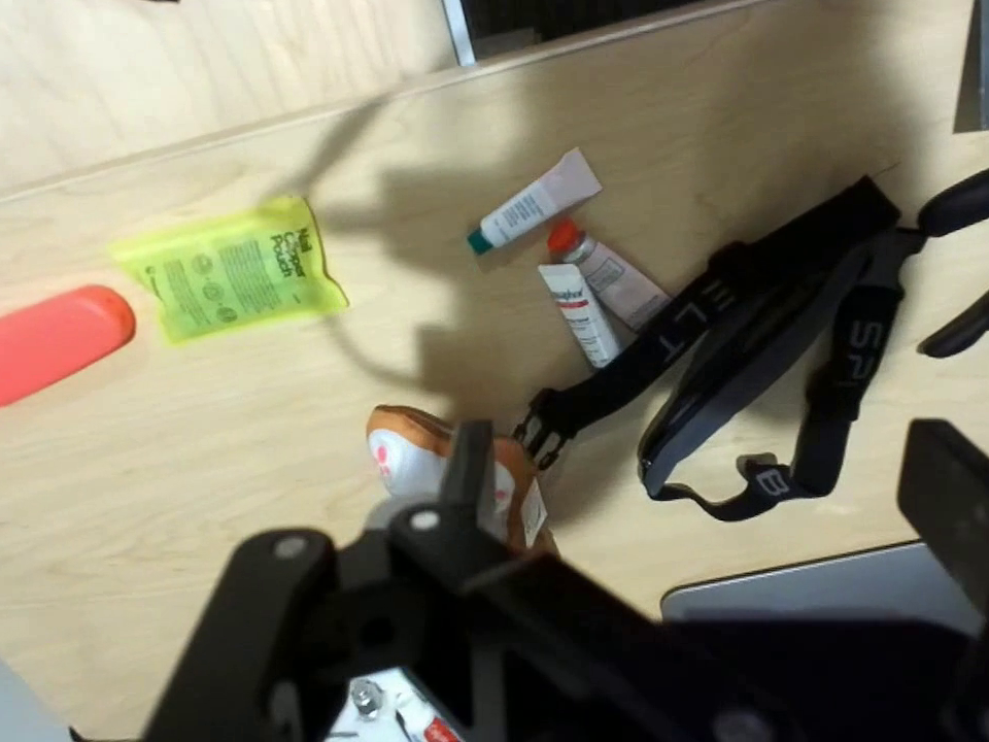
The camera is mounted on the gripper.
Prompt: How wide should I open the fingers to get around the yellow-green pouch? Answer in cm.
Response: Around 5.5 cm across.

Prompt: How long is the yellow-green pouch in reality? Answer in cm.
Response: Estimated 8.9 cm.

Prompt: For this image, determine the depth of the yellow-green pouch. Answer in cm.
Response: 37.6 cm from the camera.

